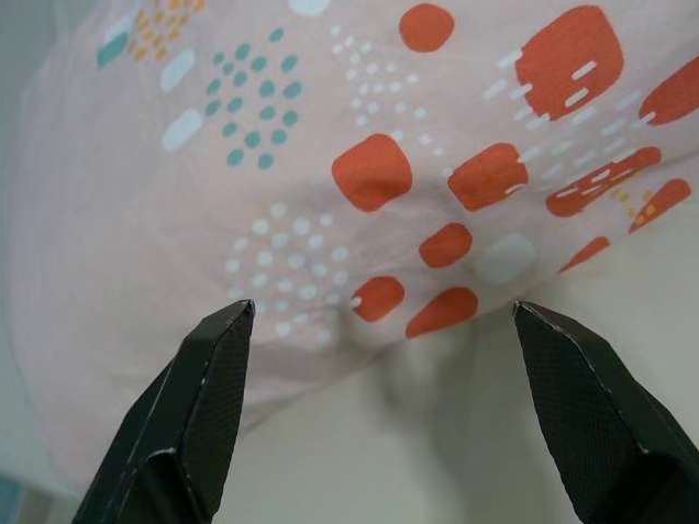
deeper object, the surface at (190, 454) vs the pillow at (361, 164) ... The pillow at (361, 164).
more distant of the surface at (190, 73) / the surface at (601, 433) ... The surface at (190, 73).
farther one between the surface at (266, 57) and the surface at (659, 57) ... The surface at (266, 57).
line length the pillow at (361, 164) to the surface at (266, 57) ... 6 cm.
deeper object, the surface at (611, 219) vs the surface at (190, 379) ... The surface at (611, 219).
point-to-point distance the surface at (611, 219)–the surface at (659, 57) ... 8 cm.
